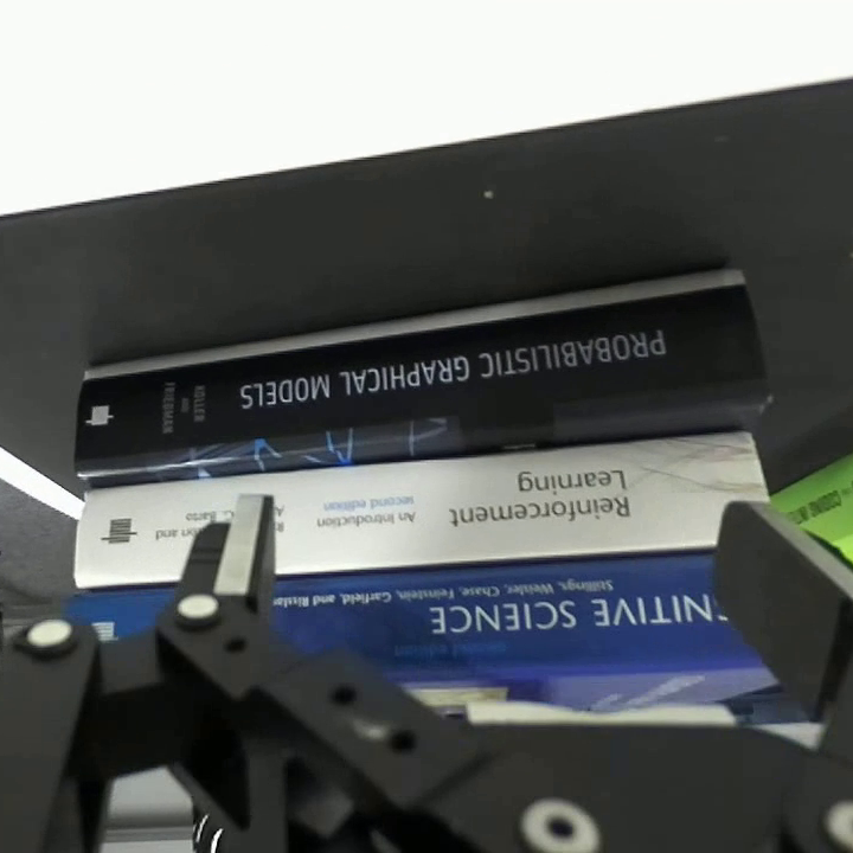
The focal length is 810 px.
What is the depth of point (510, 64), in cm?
19.3
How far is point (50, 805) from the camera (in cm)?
7.8
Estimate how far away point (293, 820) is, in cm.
9.5
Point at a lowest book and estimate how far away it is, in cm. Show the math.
Pixel: (610, 363)
Endpoints: (77, 426), (759, 346)
Size in pixels = √((759 − 77)² + (426 − 346)²) = 687 px
Actual size ≈ 23.7 cm
Distance from the camera = focal length × actual size / size in pixels = 810 × 23.7 / 687 = 27.9 cm
